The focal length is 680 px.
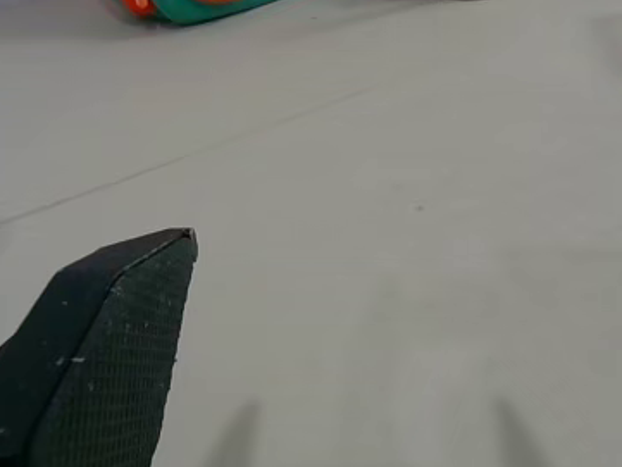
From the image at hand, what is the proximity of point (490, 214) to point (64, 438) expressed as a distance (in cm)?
22.7

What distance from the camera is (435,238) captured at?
26.3 centimetres

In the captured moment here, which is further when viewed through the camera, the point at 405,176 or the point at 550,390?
the point at 405,176

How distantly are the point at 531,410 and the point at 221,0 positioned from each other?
1.347 ft

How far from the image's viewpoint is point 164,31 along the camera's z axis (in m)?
0.514

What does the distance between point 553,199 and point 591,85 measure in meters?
0.110

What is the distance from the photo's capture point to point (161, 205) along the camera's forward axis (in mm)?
316

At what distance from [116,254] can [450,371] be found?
0.480 ft

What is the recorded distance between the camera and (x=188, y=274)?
102mm

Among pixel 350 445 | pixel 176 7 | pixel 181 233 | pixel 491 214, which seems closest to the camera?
pixel 181 233

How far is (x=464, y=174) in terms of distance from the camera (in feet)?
0.972

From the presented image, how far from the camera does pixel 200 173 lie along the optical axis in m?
0.333

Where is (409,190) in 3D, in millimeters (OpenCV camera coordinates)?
(43, -19, 293)

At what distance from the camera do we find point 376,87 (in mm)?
383

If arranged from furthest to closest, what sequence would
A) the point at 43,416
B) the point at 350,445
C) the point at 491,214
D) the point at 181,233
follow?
the point at 491,214, the point at 350,445, the point at 181,233, the point at 43,416

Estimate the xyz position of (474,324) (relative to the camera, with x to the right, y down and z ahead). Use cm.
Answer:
(5.5, 3.0, 22.3)

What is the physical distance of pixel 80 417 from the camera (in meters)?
0.068

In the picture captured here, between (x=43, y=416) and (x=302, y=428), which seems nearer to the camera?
(x=43, y=416)

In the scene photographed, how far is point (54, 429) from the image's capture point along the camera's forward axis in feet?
0.208

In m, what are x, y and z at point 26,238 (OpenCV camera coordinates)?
(-0.125, 0.002, 0.313)

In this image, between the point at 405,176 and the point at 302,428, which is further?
the point at 405,176

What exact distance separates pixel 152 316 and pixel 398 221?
0.648ft
